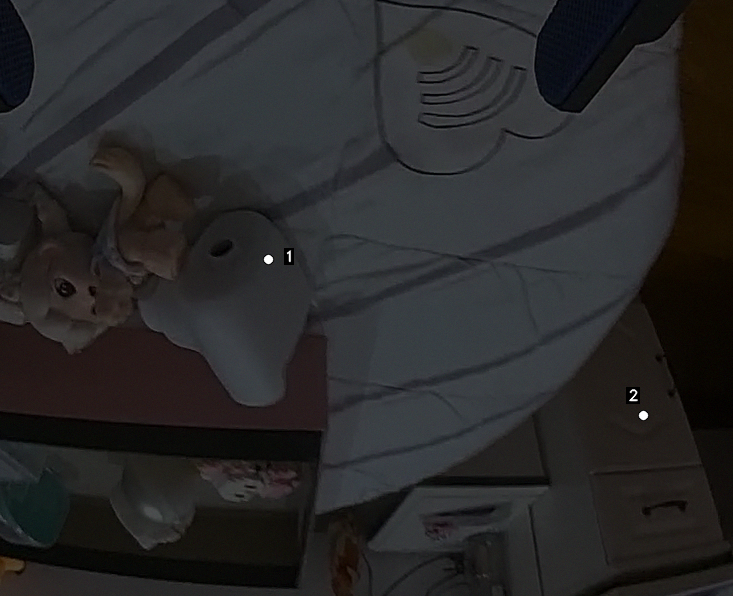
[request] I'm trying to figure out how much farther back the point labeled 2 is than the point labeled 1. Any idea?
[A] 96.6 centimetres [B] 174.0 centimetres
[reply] A
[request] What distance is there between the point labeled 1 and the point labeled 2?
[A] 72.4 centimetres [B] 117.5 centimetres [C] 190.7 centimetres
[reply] B
